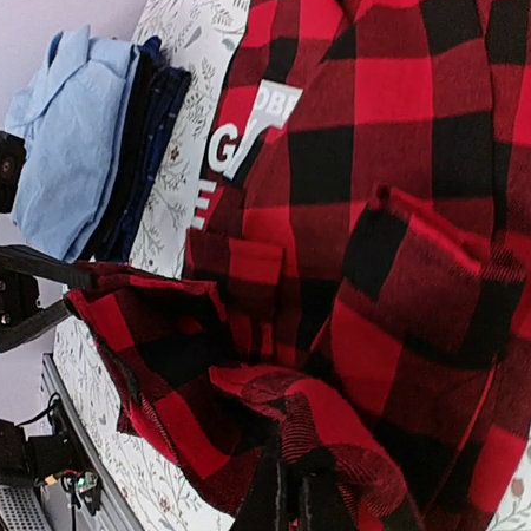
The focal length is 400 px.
Would a person carrying the fabric located at (x=69, y=112) over to the flannel located at (x=373, y=223) have to move it toward the right or the left side of the photo? -> Right.
If a person carried the fabric located at (x=69, y=112) to the flannel located at (x=373, y=223), would they be moving it farther from the camera or closer to the camera? -> Closer.
On screen, relative to the flannel located at (x=373, y=223), is the fabric located at (x=69, y=112) up or down? -> Up.
